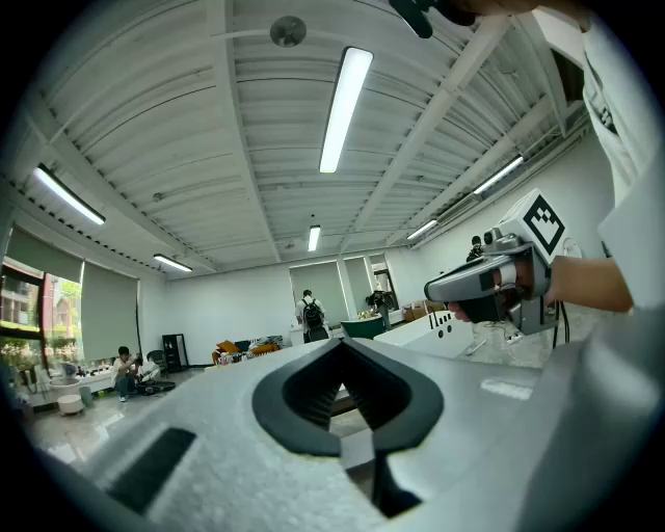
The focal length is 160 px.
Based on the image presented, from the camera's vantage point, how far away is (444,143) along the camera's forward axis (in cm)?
166.3

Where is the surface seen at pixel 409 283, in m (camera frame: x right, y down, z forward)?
(2.527, 0.677, 5.148)

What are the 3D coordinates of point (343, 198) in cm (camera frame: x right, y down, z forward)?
(11.2, -114.4, 265.0)

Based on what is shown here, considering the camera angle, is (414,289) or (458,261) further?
(414,289)

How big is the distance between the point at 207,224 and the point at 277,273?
8.358 feet

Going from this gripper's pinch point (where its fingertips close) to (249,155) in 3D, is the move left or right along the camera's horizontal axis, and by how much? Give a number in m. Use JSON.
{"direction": "left", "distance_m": 0.968}

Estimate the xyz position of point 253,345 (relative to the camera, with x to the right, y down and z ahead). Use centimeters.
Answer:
(-214.6, 209.5, 347.0)

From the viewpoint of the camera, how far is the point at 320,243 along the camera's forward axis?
14.442 feet

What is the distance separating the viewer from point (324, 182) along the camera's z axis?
216.5cm

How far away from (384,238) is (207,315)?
5997 mm

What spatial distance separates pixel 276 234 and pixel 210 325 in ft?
11.10

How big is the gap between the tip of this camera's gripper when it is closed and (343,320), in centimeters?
487.8

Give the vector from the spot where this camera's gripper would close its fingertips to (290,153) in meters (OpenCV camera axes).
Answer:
(-0.541, -1.318, 1.430)

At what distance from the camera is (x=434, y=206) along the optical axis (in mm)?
3338

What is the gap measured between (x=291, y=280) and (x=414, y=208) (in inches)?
153.17

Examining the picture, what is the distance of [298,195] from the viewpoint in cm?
230.7

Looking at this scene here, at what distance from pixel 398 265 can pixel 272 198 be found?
4.46 meters

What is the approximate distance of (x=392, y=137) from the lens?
1.56m

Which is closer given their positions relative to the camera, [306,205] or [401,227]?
[306,205]

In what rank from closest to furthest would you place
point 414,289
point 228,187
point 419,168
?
point 228,187 → point 419,168 → point 414,289

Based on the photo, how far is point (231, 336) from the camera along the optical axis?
12.239 ft

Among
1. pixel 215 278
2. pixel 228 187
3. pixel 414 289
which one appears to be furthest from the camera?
pixel 414 289

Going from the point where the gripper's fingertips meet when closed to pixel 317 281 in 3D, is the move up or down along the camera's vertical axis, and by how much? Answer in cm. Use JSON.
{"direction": "down", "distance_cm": 48.5}

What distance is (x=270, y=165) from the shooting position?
162.8 cm

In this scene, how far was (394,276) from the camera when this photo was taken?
5.09 metres

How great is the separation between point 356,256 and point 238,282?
380.2 cm

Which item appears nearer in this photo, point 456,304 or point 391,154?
point 456,304
